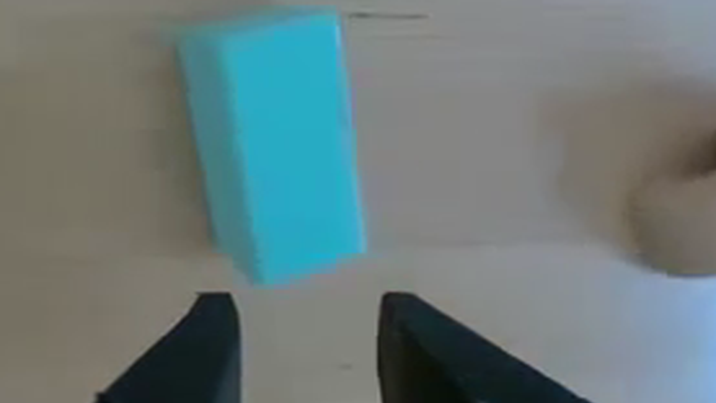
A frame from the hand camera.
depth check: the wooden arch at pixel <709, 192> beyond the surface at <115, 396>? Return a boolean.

True

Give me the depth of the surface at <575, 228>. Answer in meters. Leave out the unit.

0.291

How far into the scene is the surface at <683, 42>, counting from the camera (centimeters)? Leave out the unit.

29.2

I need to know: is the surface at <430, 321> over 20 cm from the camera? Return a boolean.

False

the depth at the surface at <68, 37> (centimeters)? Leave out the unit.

18.9

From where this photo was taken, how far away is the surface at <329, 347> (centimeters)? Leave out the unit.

25.3

